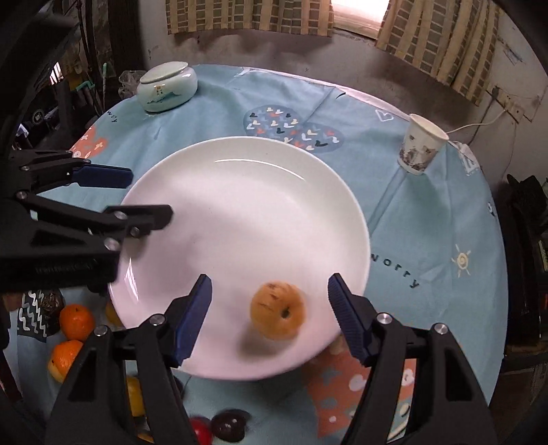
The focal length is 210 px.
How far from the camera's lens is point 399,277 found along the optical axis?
18.8 cm

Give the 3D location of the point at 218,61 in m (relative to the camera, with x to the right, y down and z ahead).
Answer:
(-0.288, -0.886, 0.870)

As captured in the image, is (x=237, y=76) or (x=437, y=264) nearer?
(x=437, y=264)

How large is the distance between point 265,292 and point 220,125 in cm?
27.9

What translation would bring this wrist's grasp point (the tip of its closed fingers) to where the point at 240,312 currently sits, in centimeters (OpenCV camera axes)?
(-2.8, 3.9, 3.7)

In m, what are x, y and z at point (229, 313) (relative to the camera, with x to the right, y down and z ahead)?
(-0.036, 0.076, 0.166)

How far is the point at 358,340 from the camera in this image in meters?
0.069

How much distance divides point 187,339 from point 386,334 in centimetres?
7.8

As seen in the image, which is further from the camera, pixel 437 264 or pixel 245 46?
pixel 245 46

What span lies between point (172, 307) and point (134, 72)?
1.230m

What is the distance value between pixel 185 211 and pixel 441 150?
47.7 cm

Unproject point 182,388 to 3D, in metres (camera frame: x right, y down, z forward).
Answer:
(-0.078, 0.144, 0.129)

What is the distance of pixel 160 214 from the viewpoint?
0.415ft

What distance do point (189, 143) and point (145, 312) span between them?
0.794ft

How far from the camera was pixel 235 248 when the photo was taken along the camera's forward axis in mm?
198

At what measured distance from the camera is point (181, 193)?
0.227 metres

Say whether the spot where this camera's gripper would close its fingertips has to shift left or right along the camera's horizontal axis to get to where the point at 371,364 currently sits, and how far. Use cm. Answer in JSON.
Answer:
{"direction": "right", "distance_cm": 3.6}

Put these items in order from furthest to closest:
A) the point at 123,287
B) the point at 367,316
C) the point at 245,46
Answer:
the point at 245,46, the point at 123,287, the point at 367,316

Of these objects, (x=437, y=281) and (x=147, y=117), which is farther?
(x=147, y=117)

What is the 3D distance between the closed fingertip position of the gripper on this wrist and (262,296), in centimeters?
2.6

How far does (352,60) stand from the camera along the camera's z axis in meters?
0.641

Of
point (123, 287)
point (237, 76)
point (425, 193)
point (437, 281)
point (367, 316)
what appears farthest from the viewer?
point (237, 76)

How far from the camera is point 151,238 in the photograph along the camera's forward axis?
0.640 feet

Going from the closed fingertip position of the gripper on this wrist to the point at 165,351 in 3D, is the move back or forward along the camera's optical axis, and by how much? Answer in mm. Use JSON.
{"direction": "back", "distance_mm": 71}

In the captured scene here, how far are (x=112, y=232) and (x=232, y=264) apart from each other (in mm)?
121

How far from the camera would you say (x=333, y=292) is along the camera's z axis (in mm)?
106

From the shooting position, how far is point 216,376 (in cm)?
11.4
